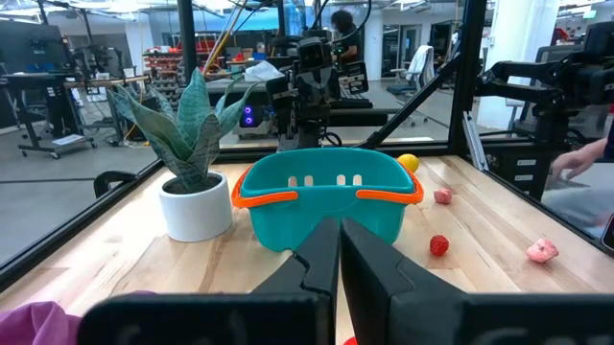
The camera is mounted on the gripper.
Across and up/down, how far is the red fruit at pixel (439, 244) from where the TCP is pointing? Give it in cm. 16.0 cm to the right and 16.9 cm down to line up with the red fruit at pixel (439, 244).
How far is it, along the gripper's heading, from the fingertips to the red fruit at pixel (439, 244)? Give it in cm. 25.6 cm from the fingertips.
